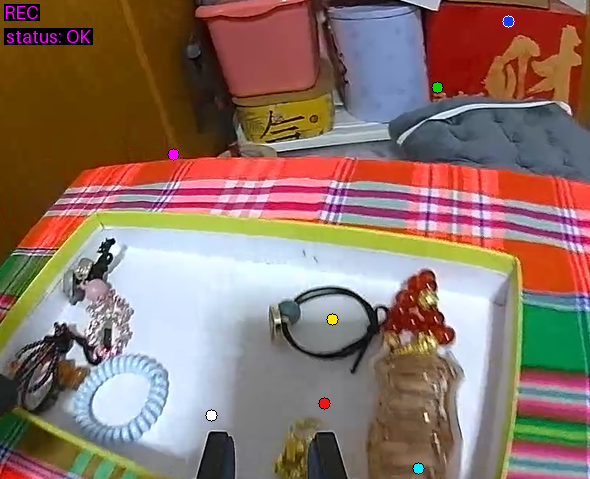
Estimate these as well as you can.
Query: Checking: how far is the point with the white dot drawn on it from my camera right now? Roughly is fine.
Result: 21 cm
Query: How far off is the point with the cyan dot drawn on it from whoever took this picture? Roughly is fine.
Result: 12 cm
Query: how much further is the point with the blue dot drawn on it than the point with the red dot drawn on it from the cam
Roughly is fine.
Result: 67 cm
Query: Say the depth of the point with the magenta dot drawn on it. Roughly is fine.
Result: 75 cm
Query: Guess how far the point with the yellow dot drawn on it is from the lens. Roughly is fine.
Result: 25 cm
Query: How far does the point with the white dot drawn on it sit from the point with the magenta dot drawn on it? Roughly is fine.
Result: 61 cm
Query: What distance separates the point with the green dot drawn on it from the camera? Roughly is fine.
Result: 99 cm
